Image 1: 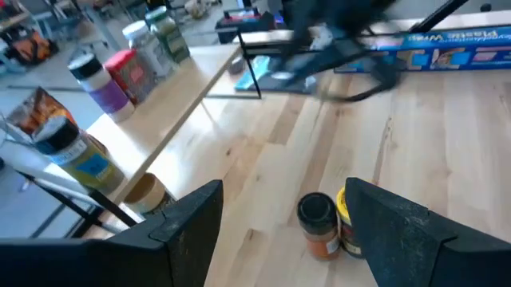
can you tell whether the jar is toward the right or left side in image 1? left
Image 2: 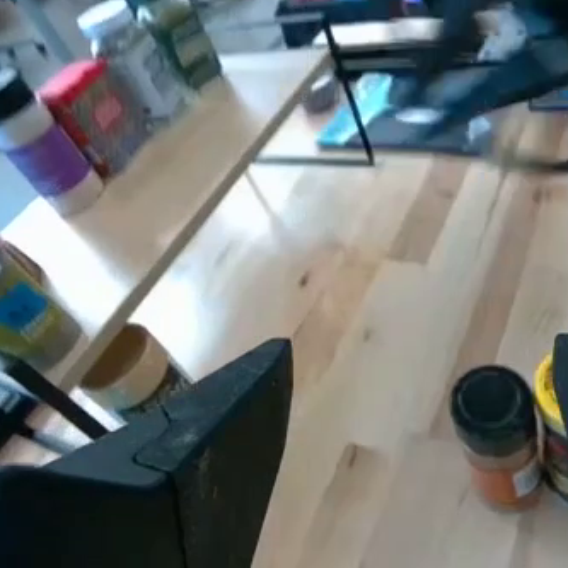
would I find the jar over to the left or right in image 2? left
